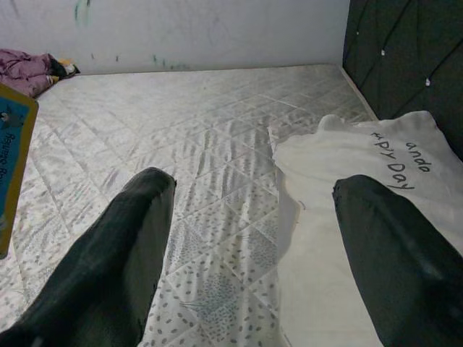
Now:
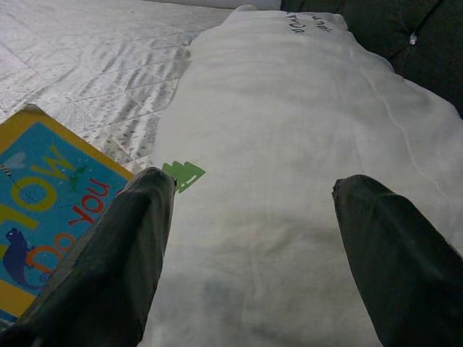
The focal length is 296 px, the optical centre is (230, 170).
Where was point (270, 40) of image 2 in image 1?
hidden
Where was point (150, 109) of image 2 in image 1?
[248, 220]
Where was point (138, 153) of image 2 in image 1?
[249, 278]
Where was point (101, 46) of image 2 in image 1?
[189, 139]
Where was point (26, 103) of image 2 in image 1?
hidden
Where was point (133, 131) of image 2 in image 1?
[239, 250]
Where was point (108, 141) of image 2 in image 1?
[221, 266]
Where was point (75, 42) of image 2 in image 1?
[167, 138]
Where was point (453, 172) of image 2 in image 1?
out of view
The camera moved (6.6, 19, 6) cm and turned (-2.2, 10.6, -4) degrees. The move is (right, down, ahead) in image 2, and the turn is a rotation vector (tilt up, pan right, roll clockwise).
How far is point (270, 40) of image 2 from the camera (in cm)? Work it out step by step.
Same point in image 1: hidden, so can't triangulate
Estimated depth ≈ 36.0 cm
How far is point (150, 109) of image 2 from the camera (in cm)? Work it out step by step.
Same point in image 1: (248, 220)
Lens distortion: small
Corrected for the turn = (248, 220) rotated by (2.2, -10.6, 4) degrees = (190, 208)
Parallax in y = 208 - 109 = 99 px
Pixels from centre = 208 - 170 = 38 px
Depth = (focal length · move down - pixels from centre · move ahead) / parallax = (296 · 19 - 38 · 6) / 99 = (5624 - 228) / 99 = 5396 / 99 = 54.5 cm
